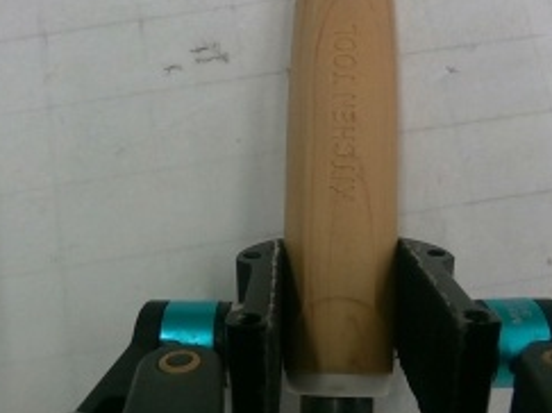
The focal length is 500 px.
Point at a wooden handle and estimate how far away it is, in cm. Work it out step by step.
Pixel: (344, 132)
Endpoints: (287, 192), (396, 192)
Span in the image = 396 - 287 = 109 px
Physical span ≈ 2.0 cm
Distance from the camera = focal length · physical span / span in the image = 500 · 2.0 / 109 = 9.2 cm
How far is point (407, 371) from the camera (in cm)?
8.3
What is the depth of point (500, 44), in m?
0.12
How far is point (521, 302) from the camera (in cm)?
7.7
